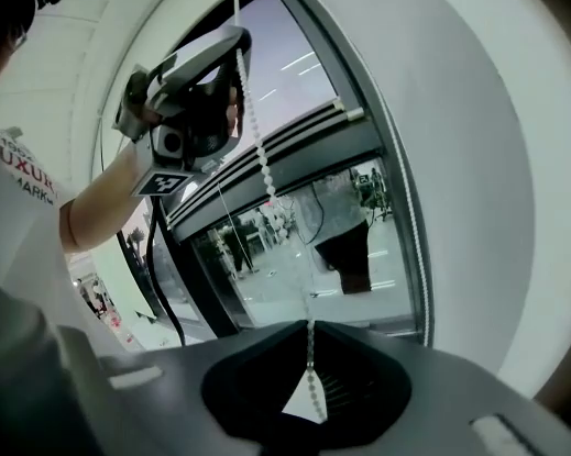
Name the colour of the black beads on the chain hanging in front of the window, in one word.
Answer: White
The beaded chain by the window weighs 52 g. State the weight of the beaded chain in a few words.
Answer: It weighs 52 g.
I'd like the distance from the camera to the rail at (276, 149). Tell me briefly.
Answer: Seen from the camera, the rail at (276, 149) lies at a depth of 0.372 m.
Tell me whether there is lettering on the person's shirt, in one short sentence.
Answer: Yes, there is lettering on the shirt.
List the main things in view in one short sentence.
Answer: A beaded chain, a window with a dark frame, a person's arm, a hand-held device with a square black-and-white marker, a black cable and black gripper fingers are in view.
